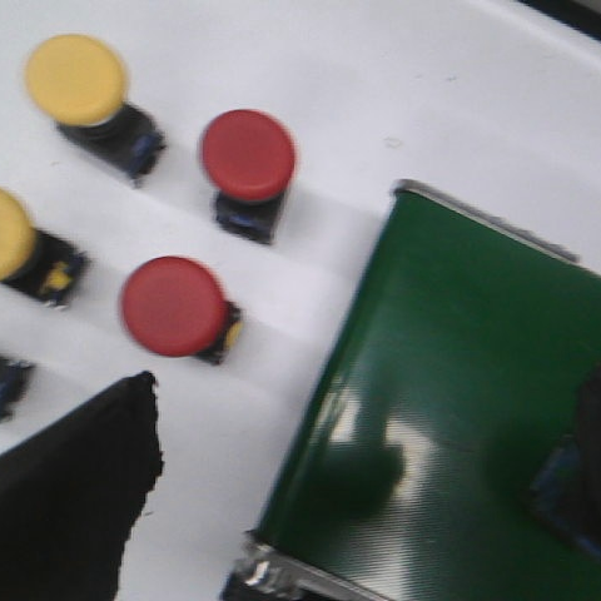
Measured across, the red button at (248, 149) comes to 36 mm.
